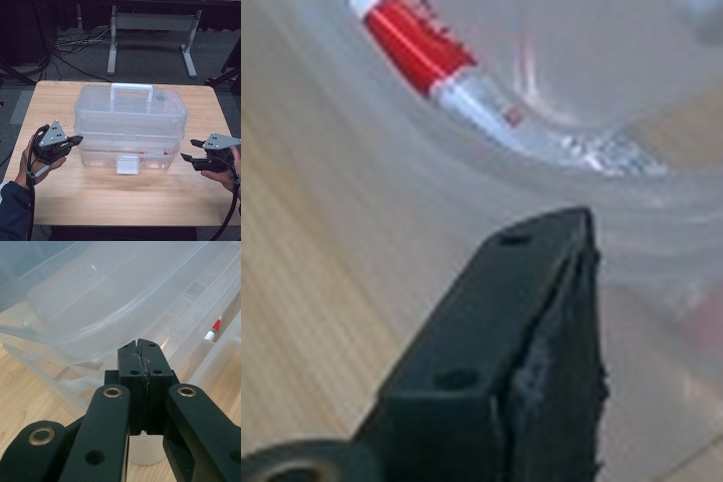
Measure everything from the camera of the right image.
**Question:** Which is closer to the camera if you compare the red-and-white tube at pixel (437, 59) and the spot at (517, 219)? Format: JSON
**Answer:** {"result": "spot at (517, 219)"}

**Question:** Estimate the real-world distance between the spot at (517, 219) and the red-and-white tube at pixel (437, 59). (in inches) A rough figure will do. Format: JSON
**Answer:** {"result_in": 5}

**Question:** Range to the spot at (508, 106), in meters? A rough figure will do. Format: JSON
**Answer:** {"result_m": 0.23}

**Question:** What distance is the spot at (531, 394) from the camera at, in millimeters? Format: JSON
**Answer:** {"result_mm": 76}

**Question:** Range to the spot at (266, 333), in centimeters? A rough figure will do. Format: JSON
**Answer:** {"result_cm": 22}

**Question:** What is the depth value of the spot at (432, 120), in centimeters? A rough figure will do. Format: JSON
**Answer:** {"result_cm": 13}

